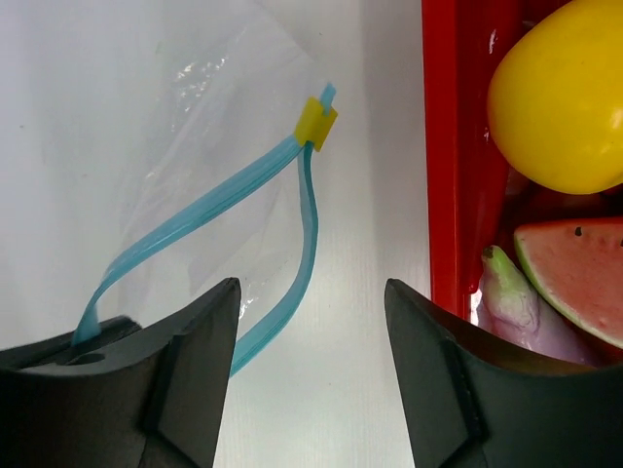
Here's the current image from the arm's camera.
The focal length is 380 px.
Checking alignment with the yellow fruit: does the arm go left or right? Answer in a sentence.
Relative to the end effector, the yellow fruit falls on the right.
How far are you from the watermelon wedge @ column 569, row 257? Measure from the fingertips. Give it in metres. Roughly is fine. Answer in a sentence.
The separation between the fingertips and the watermelon wedge @ column 569, row 257 measures 0.13 m.
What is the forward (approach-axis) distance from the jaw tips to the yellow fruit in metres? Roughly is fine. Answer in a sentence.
Looking down the gripper's axis, the fingertips are behind the yellow fruit by 0.05 m.
